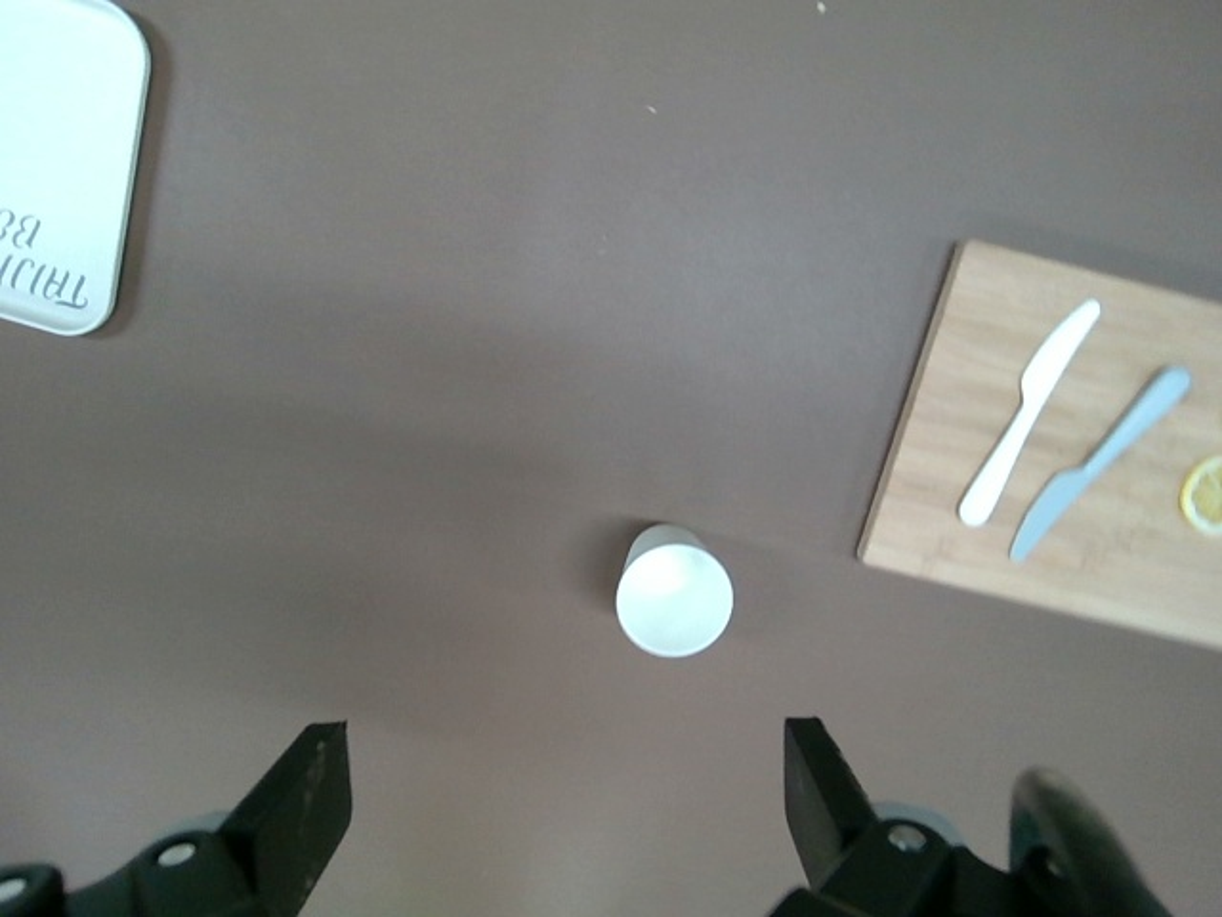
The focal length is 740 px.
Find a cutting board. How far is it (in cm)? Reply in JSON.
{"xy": [1121, 558], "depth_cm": 55.0}
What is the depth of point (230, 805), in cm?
60.6
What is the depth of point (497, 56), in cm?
48.7
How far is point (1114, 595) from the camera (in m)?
0.557
